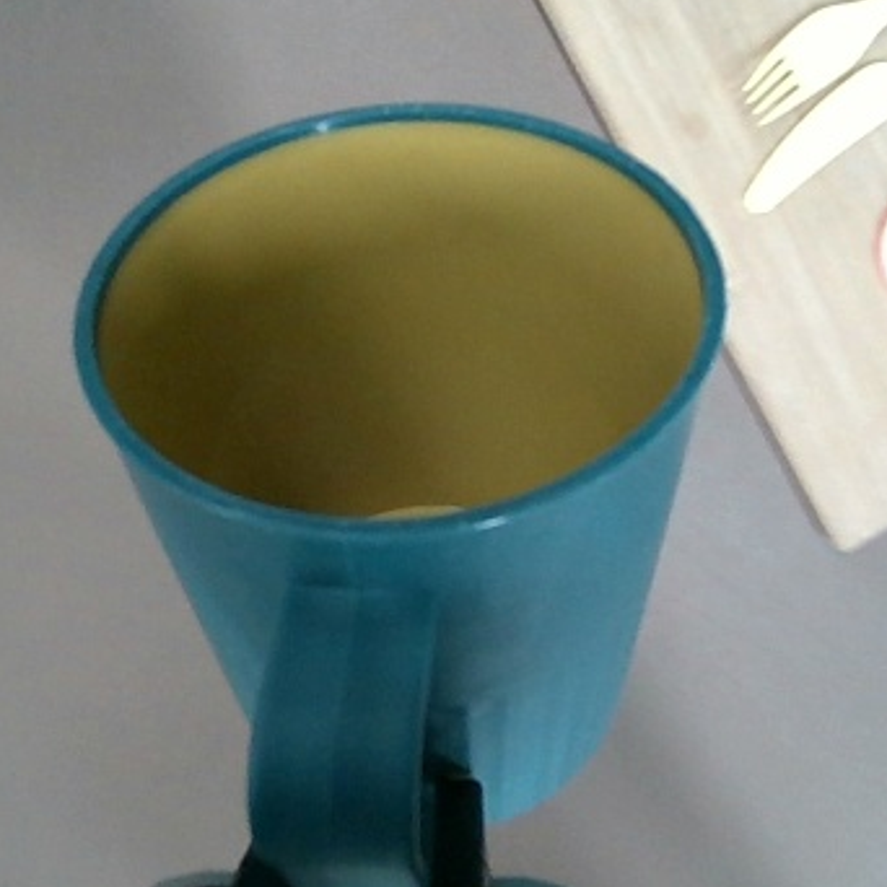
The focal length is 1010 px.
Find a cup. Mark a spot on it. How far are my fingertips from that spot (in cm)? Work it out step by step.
Where the fingertips would meet: at (375, 876), depth ~ 16.4 cm
Cup: at (398, 343), depth ~ 17.7 cm
Forward = object depth - fingertip depth = 17.7 - 16.4 = 1.3 cm
Right of the fingertips ~ 0.3 cm
Down from the fingertips ~ -8.9 cm
Straight-line distance = sqrt(forward**2 + right**2 + down**2) = sqrt(1.3**2 + 0.3**2 + (-8.9)**2) = 9.0 cm
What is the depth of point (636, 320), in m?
0.150
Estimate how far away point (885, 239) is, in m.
0.420
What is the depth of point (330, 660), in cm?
11.7
